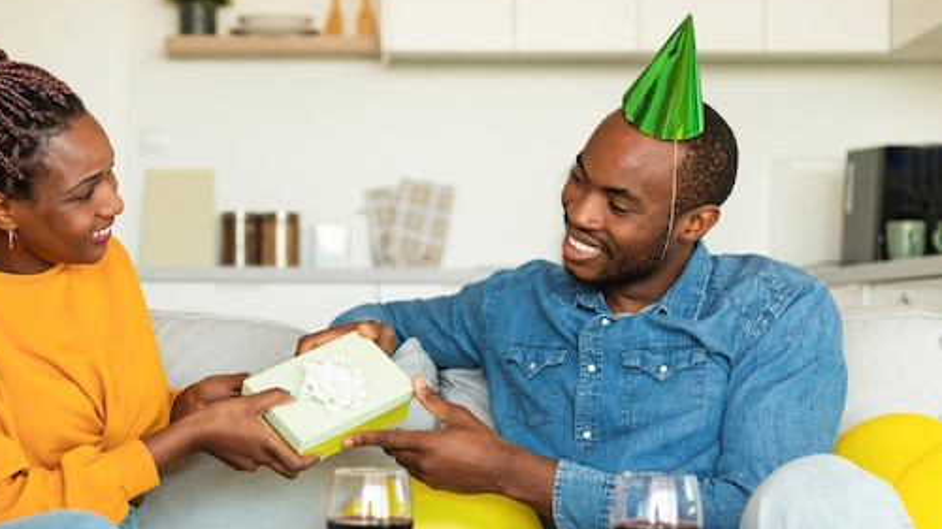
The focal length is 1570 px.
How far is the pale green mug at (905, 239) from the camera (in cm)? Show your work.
Edges: (884, 239), (925, 239)
Physical size ≈ 12.6 cm
Size in pixels = 925 − 884 = 41 px
Distance from the camera = focal length × physical size ÷ size in pixels = 1570 × 12.6 ÷ 41 = 482.5 cm
